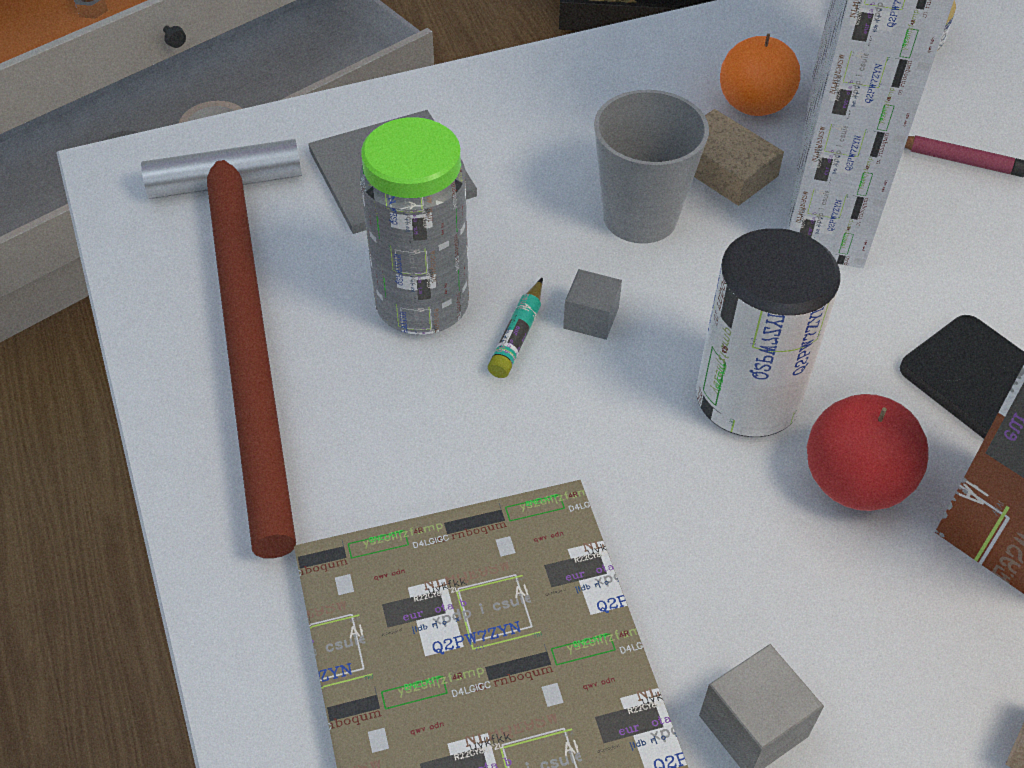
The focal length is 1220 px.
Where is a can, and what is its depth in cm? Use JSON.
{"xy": [765, 330], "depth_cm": 67.6}
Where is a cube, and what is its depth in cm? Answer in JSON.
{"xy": [760, 709], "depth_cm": 60.6}
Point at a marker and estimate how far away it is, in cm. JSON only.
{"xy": [965, 155], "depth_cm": 90.6}
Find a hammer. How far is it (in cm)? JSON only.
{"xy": [242, 319], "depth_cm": 78.1}
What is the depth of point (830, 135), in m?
0.77
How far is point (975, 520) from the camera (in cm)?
68.4
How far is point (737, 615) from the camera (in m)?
0.68
